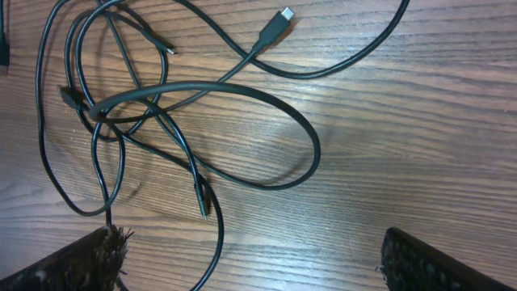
How far does the silver-tipped connector at pixel (287, 13) sit to either side of the jaws? In centimetres, please. Digits only. Use signs: + is right.

2.3

Is moving up or moving down in the wrist cam view what aims the gripper at the silver-tipped connector at pixel (287, 13)?

up

What's the forward offset of the silver-tipped connector at pixel (287, 13) from the fingertips along the tool axis? In centimetres, please. Digits only.

14.5

